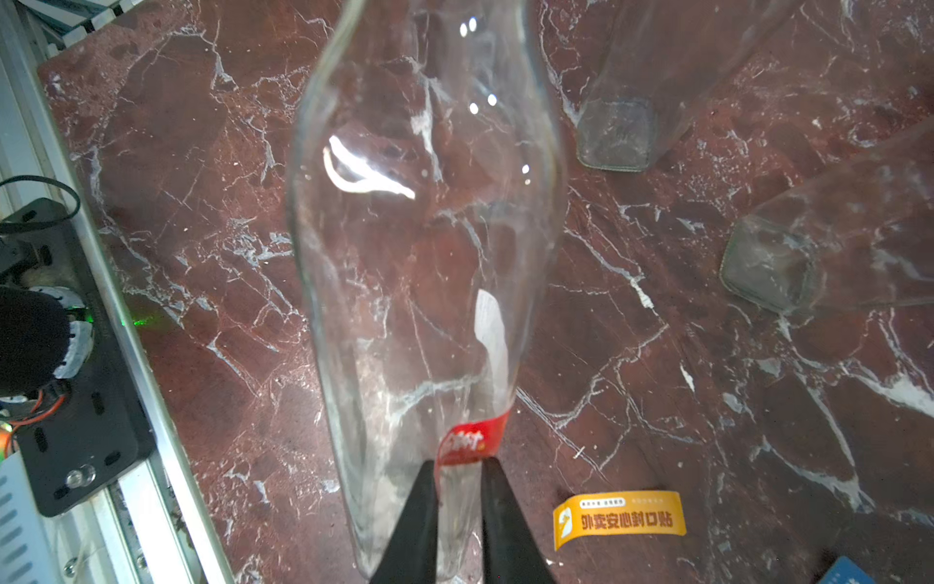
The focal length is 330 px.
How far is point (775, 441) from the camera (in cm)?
19.4
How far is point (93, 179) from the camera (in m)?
0.257
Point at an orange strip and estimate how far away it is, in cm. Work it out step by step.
Position in the image: (618, 518)
Opposite edges: (553, 524), (682, 509)
Size in the image = √((682 - 553)² + (524 - 509)²) = 130 px
Physical size ≈ 7.4 cm
Depth = focal length · physical size / size in the image = 330 · 7.4 / 130 = 18.8 cm
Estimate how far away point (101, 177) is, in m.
0.257
